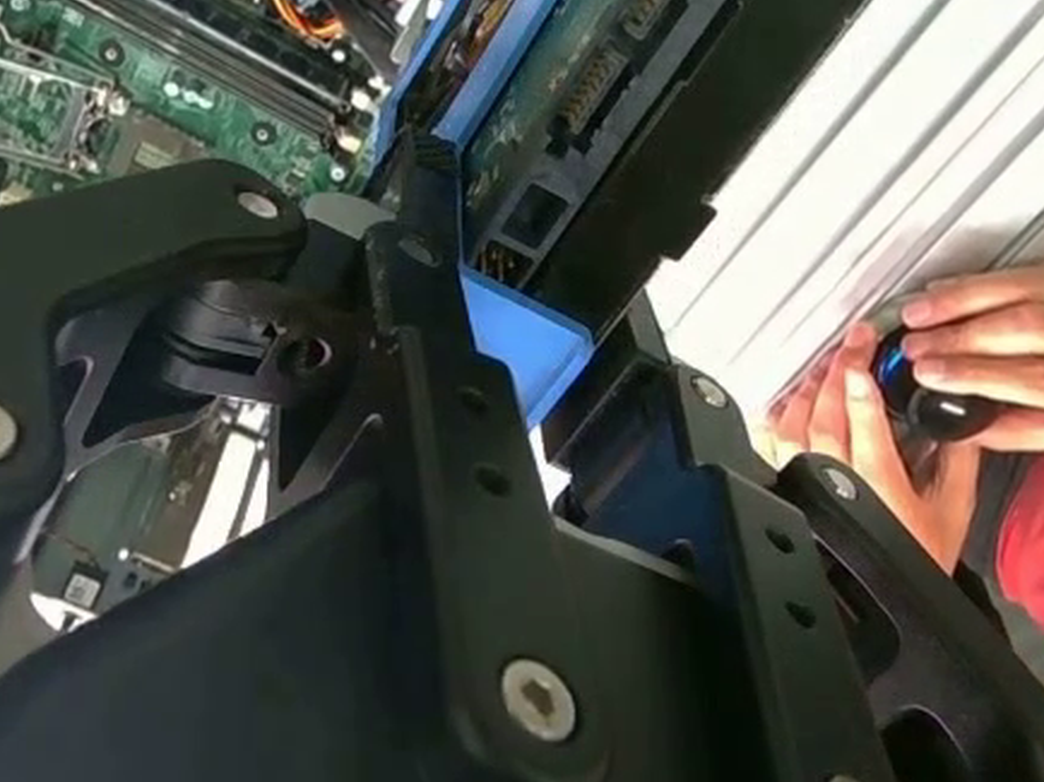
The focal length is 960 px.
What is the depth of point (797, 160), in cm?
45.8
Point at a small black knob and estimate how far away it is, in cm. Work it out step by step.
Pixel: (944, 415)
Opposite edges: (875, 354), (974, 435)
Apparent span = √((974 - 875)² + (435 - 354)²) = 128 px
True span ≈ 6.1 cm
Depth = focal length × true span / apparent span = 960 × 6.1 / 128 = 45.8 cm
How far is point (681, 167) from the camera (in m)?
0.12
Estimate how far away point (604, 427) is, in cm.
13.2
